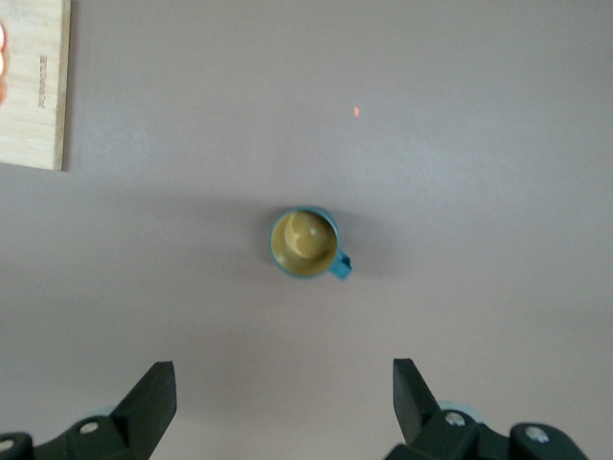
In the plane at right angles to the fingers, the tool must move to align with the cup near (305, 240) by 9 millimeters to the right and 8 millimeters up.
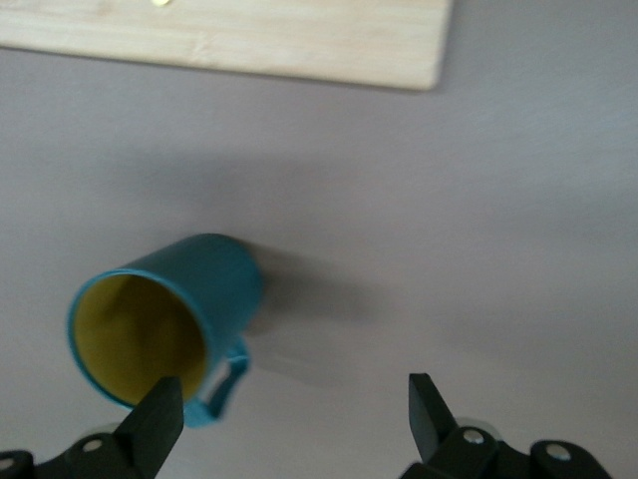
In the plane at right angles to the fingers, the tool must move to align with the wooden board near (373, 42) by 42 millimeters to the right and 167 millimeters up.
